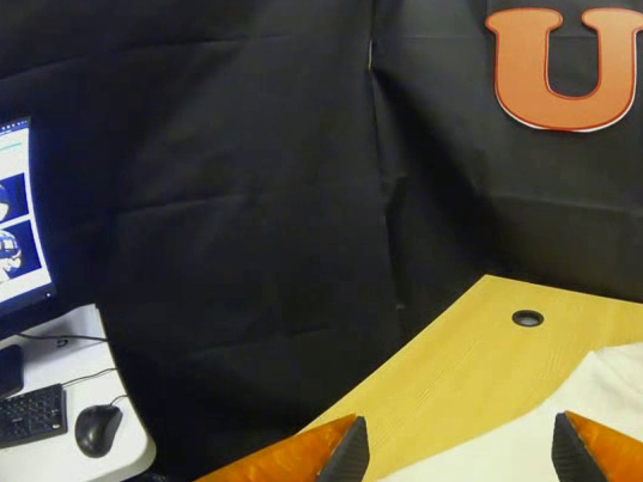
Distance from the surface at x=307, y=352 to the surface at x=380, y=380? 40.8 cm
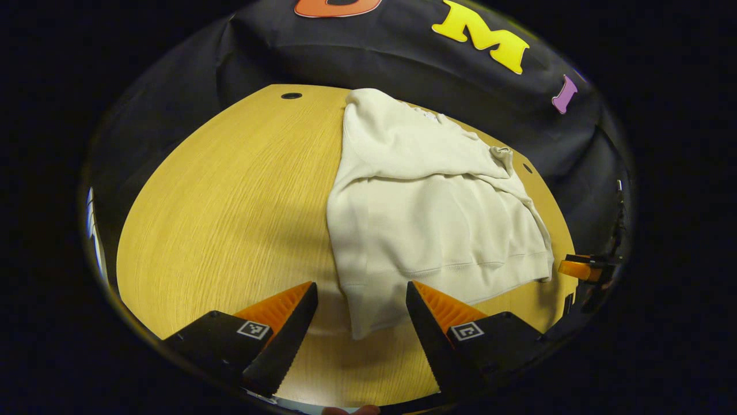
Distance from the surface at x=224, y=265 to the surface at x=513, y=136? 87.8 cm
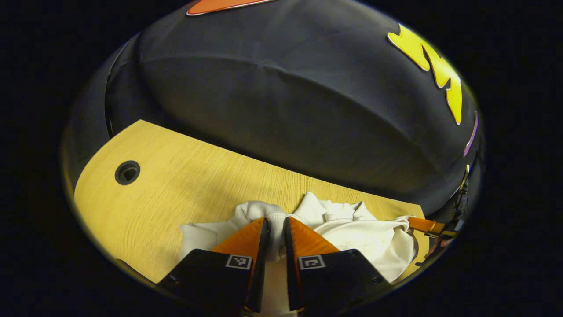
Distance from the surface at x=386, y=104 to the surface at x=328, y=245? 32.3 cm
